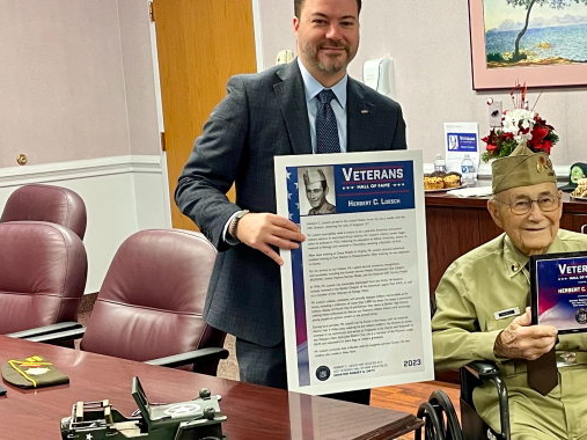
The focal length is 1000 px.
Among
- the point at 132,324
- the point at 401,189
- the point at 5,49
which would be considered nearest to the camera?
the point at 401,189

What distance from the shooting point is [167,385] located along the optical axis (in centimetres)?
213

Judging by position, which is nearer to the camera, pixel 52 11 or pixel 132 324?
pixel 132 324

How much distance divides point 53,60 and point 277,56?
162 centimetres

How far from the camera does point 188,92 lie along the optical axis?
21.3 feet

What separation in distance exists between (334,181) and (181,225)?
15.1 ft

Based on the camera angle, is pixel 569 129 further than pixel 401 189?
Yes

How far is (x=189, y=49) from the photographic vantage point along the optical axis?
642 cm

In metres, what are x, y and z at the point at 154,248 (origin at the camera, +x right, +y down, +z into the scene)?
(-0.41, 0.08, 2.99)

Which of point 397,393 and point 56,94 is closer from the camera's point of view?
point 397,393

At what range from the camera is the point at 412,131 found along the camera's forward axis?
5.22 m

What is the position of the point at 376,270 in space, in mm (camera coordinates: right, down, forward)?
(177, 107, 2113)

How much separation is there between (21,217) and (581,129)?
2.66 meters

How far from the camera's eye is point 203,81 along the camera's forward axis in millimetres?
6383

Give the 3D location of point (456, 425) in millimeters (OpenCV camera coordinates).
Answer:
(359, 452, 2185)

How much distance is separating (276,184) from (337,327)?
1.08 feet

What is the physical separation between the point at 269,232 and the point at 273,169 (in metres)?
0.28

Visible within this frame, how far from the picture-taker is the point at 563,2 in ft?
14.6

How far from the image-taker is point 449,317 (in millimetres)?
2515

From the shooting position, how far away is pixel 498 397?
2399mm

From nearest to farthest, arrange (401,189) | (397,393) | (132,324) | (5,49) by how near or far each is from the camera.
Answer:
(401,189), (132,324), (397,393), (5,49)

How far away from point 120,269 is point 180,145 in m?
3.63

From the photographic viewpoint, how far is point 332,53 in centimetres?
217
